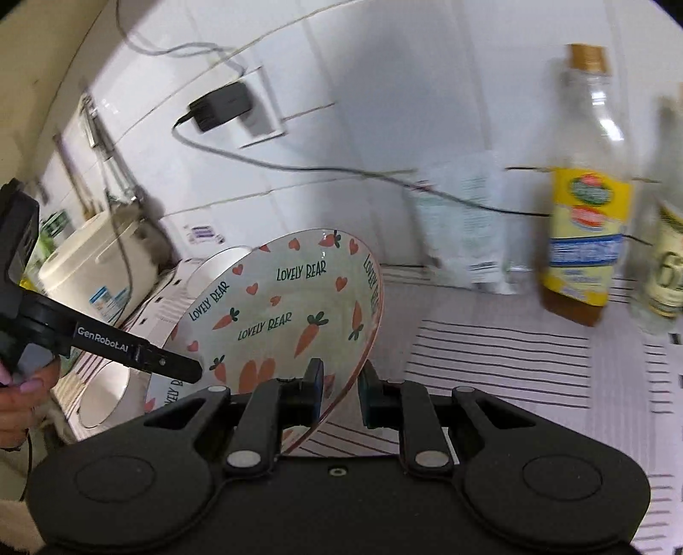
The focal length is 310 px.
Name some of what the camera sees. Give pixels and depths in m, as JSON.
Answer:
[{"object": "wall", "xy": [427, 86], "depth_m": 0.249}, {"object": "pale printed pouch", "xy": [465, 231], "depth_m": 0.292}, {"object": "cream appliance", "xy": [92, 265], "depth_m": 0.488}, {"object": "black charger", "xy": [224, 107], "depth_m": 0.292}, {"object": "yellow label", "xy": [585, 231], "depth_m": 0.201}]

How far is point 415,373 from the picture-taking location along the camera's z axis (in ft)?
0.97

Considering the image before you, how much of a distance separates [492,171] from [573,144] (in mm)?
95

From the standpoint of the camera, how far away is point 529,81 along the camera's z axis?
198 millimetres

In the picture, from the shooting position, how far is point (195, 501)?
1.65 inches

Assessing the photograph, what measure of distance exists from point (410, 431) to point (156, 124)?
574 mm

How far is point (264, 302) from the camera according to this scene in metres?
0.24

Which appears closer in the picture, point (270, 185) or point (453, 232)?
point (453, 232)

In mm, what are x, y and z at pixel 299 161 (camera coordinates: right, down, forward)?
(-47, -170, 379)

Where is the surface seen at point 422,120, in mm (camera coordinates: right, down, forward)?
(87, -176, 277)

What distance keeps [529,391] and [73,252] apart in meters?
0.73

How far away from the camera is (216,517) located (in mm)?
41

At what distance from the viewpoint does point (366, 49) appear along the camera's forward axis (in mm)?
242

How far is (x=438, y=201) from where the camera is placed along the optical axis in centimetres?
29.7

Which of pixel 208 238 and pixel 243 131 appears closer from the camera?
pixel 243 131

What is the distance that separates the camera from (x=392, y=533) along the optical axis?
39mm

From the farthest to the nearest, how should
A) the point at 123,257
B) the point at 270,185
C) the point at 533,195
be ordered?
the point at 123,257 → the point at 270,185 → the point at 533,195

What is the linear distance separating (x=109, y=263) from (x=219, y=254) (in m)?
0.26
